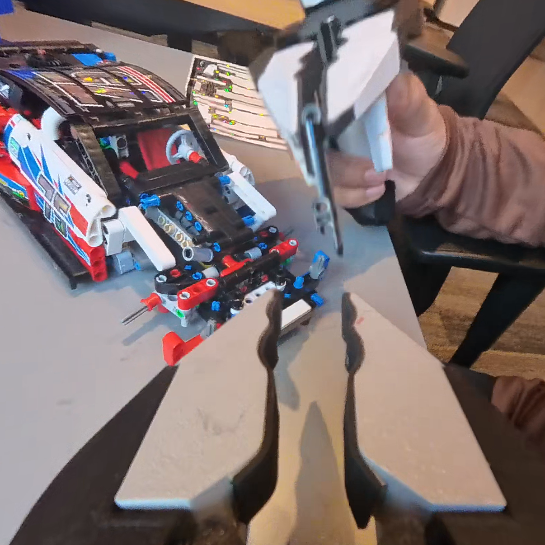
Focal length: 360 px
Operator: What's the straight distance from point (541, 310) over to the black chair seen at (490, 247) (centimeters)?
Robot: About 140.0 cm
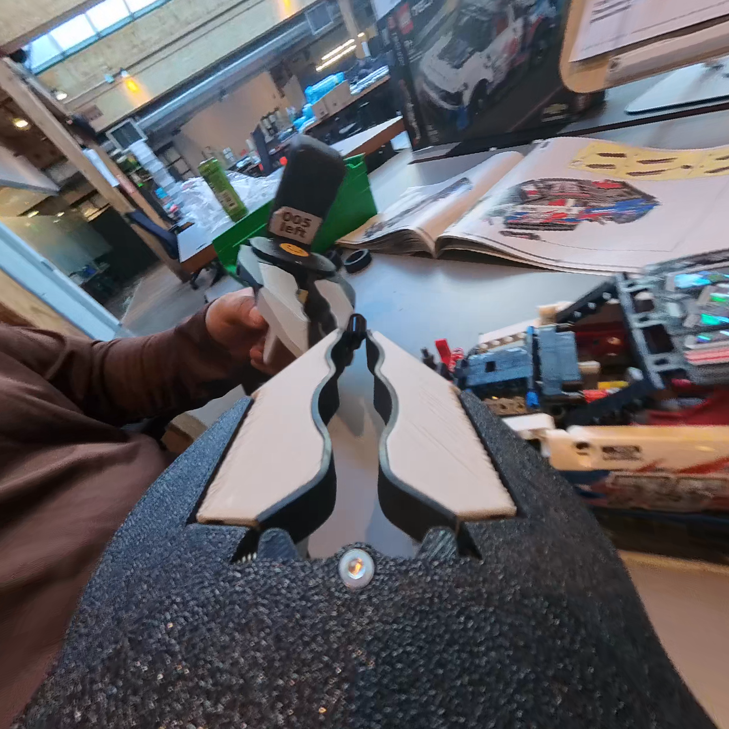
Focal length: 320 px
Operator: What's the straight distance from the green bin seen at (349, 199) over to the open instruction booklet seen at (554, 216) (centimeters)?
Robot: About 35.6 cm
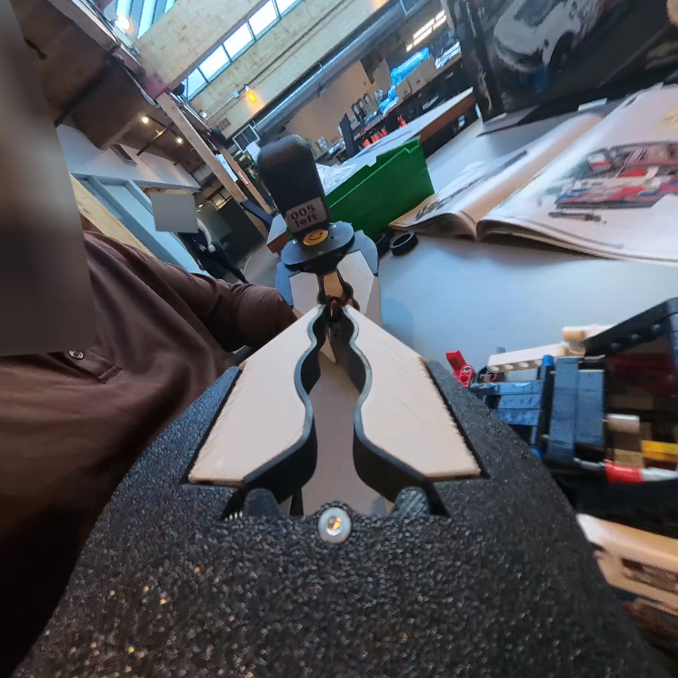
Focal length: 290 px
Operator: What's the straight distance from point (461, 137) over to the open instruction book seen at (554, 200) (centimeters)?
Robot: About 66.8 cm
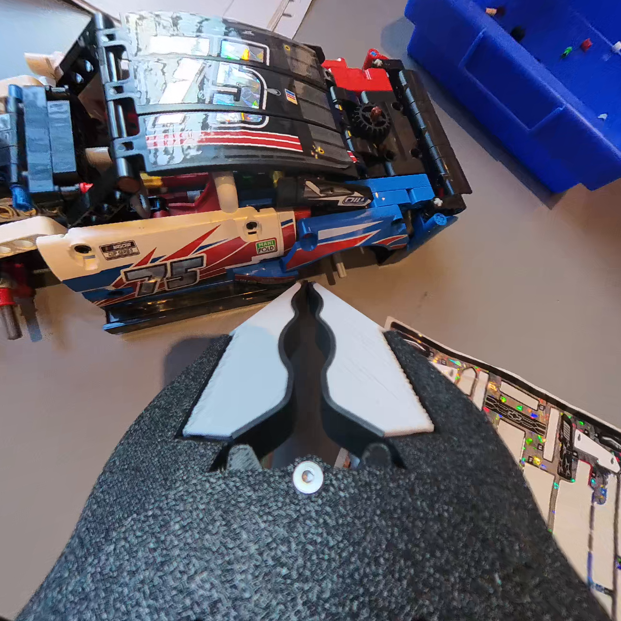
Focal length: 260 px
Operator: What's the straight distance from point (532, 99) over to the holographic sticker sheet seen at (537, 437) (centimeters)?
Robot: About 23.2 cm
